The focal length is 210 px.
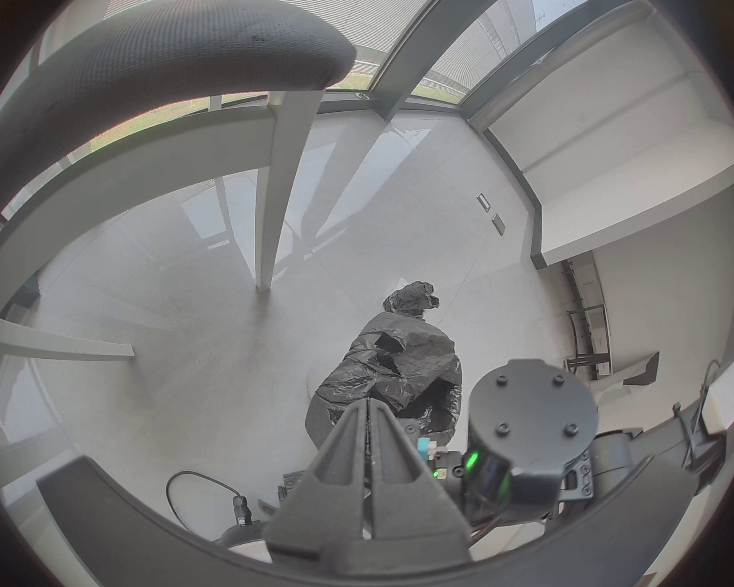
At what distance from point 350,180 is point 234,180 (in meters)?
0.356

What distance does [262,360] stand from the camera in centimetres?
39.2

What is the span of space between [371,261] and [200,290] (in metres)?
0.437

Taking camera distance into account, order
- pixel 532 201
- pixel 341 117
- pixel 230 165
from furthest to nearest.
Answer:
pixel 532 201, pixel 341 117, pixel 230 165

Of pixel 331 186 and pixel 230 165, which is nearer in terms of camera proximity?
pixel 230 165

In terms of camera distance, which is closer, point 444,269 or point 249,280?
point 249,280

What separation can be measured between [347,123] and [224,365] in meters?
0.955

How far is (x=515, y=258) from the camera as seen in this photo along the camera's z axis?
1.112m

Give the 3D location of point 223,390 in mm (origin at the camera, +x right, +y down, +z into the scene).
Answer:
(-288, 195, 337)

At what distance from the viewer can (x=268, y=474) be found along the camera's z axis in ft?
1.065

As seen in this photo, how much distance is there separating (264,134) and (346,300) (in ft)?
1.429

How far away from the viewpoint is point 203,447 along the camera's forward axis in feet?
0.922

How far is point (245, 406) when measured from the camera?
349 millimetres

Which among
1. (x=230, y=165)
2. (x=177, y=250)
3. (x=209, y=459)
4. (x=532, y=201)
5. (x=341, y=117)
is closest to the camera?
(x=230, y=165)

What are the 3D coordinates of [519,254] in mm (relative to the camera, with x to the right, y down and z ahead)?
(1001, -258, 1167)

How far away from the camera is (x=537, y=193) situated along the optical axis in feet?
5.697

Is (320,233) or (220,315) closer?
(220,315)

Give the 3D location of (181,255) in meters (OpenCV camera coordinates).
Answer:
(-0.407, -0.085, 0.350)

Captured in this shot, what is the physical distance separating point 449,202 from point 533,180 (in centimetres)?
181.0

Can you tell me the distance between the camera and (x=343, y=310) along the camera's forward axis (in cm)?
51.0

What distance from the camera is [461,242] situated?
839 millimetres

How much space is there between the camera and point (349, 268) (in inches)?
21.63

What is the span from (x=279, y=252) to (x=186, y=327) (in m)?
0.266
